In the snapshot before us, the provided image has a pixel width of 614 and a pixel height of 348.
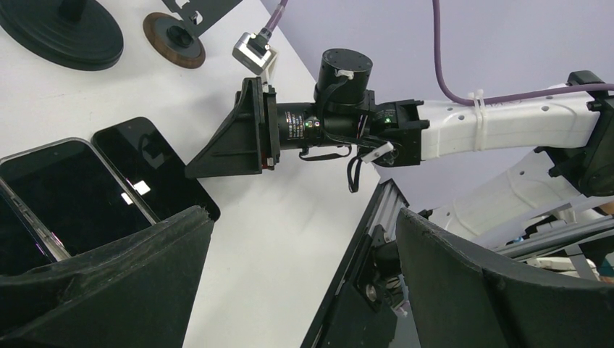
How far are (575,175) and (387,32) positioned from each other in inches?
19.88

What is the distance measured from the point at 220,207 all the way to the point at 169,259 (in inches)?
11.53

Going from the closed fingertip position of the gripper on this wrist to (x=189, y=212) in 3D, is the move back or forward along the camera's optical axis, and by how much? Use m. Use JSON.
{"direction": "back", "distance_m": 0.019}

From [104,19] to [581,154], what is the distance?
57.3 centimetres

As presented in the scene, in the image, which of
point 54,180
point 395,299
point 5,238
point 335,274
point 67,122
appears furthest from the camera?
point 395,299

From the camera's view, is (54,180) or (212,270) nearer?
(54,180)

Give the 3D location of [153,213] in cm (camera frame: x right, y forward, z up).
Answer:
(-16.1, 31.8, -3.6)

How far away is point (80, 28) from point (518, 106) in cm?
48.5

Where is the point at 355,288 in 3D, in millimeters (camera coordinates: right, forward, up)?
(72, 518, -184)

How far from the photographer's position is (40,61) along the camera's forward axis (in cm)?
30.7

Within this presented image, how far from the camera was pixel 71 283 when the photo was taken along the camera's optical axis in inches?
2.56

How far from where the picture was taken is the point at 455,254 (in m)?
0.09

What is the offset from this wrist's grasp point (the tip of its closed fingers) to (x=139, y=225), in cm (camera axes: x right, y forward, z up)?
(-16.1, 15.1, -3.0)

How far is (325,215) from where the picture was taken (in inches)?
22.05

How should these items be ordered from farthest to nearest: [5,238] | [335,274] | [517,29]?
1. [517,29]
2. [335,274]
3. [5,238]

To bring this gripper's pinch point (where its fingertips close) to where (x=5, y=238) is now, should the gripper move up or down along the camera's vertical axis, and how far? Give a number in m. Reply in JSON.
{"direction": "down", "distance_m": 0.027}

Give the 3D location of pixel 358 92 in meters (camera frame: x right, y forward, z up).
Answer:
(0.050, 0.339, 0.092)

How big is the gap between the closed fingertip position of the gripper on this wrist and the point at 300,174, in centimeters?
40.9

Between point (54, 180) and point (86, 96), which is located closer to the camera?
point (54, 180)

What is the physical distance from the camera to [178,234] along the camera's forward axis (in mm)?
115

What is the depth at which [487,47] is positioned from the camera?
2.180 feet

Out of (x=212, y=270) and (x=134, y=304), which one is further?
(x=212, y=270)

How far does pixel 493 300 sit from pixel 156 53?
481 millimetres

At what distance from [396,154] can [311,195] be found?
8.61 inches

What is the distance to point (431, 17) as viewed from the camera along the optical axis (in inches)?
26.69

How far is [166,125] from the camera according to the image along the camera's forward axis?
387 mm

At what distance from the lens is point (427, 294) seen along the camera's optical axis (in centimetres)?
10.6
